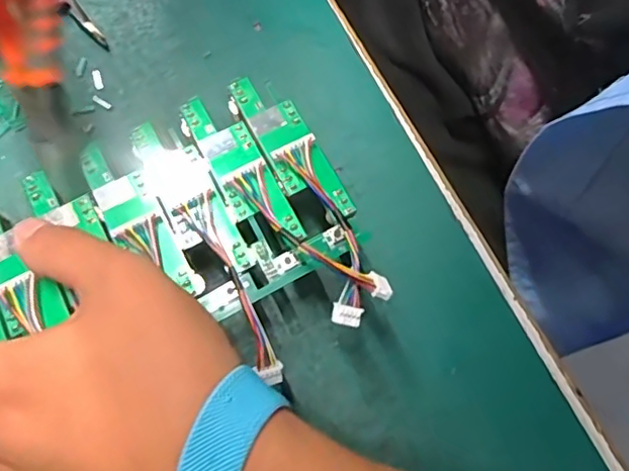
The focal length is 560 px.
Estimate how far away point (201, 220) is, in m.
0.23
